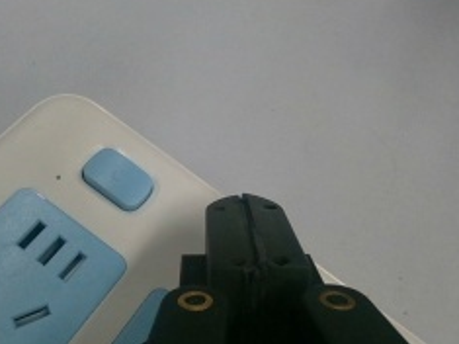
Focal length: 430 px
how long the end button seen at (116, 176) in real life
Use m.
Answer: 0.019 metres
Edge to edge, how wide is the end button seen at (116, 176) in m?
Answer: 0.012 metres
Compute the depth of the end button seen at (116, 176) in camera coordinates. Use m.
Answer: 0.115 metres
